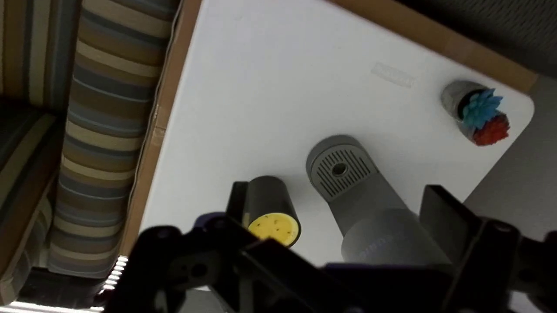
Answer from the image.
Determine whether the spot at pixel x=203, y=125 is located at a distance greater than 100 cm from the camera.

No.

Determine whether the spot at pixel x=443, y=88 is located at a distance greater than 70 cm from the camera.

No.

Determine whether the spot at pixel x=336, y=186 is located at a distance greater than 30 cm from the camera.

Yes.

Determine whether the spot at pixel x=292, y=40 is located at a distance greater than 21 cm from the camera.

Yes.

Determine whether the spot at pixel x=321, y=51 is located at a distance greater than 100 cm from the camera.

No.

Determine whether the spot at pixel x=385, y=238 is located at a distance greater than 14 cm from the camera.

Yes.

